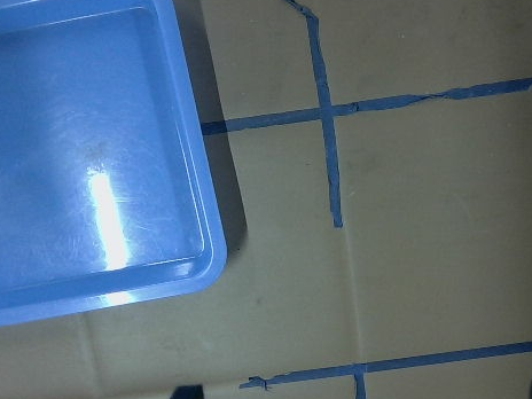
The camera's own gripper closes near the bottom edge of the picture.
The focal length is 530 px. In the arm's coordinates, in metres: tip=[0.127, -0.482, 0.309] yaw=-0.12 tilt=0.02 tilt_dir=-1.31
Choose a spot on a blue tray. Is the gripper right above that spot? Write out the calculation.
Blue tray: pixel (86, 208)
Going straight down, the gripper lands at: (336, 223)
Offset right in the picture ~ -0.219 m
Offset up in the picture ~ 0.020 m
Picture right, in the arm's axes = (cos(yaw), sin(yaw)) = (cos(-0.12), sin(-0.12)) = (0.993, -0.120)
Picture up, in the arm's axes = (-sin(yaw), cos(yaw)) = (0.120, 0.993)
Move = offset right * picture right + offset up * picture up = -0.219 * (0.993, -0.120) + 0.020 * (0.120, 0.993) = (-0.215, 0.046) m
Goal = tip + move = (0.127, -0.482) + (-0.215, 0.046) = (-0.088, -0.436) m
Distance to move = sqrt((-0.215)**2 + 0.046**2) = 0.220 m
Lined up (within 0.02 m)? 0.220 >= 0.02, so no
